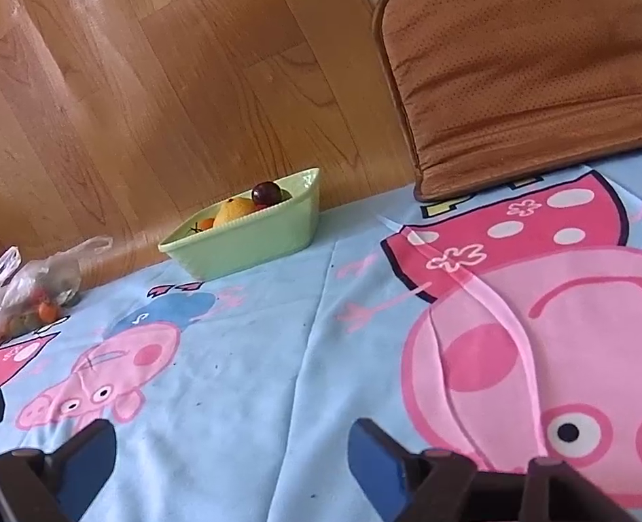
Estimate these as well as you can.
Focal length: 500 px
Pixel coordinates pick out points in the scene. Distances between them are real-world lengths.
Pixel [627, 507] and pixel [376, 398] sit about 13.3 cm from each other.
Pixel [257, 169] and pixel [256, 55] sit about 14.7 cm from each other.
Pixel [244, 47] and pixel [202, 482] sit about 48.6 cm from each other.
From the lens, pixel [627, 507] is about 13.7 cm away.
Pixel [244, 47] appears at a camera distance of 55.3 cm.
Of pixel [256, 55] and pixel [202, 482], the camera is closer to pixel [202, 482].
